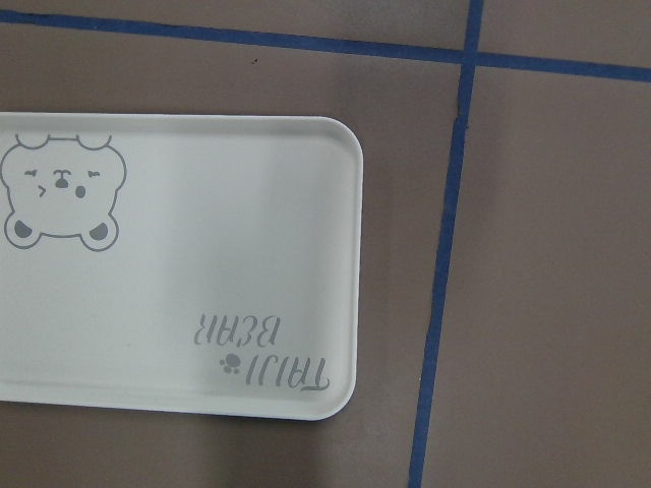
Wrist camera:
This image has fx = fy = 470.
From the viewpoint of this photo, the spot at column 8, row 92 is 37.0 cm away.
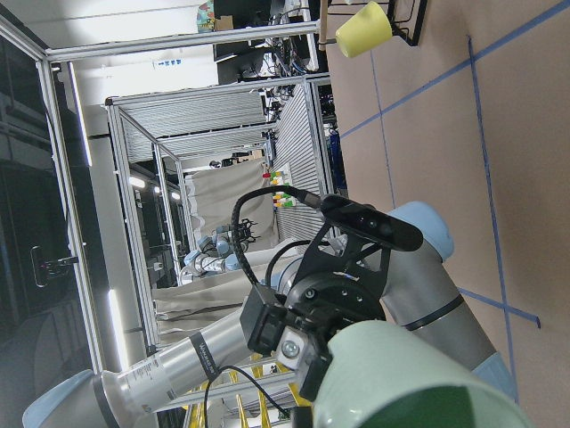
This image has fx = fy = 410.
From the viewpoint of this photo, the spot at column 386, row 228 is 34.4 cm away.
